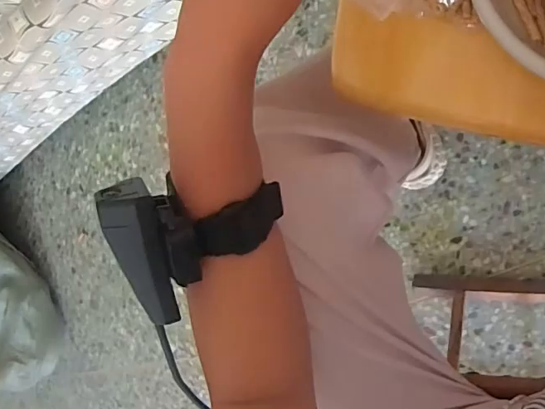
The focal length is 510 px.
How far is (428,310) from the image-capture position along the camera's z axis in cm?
84.5

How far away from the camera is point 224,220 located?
0.26 m

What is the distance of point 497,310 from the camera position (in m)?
0.78

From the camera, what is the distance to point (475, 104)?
34.4 centimetres

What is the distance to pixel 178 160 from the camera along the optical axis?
26.5cm

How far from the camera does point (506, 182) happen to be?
742mm

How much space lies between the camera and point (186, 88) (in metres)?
0.25
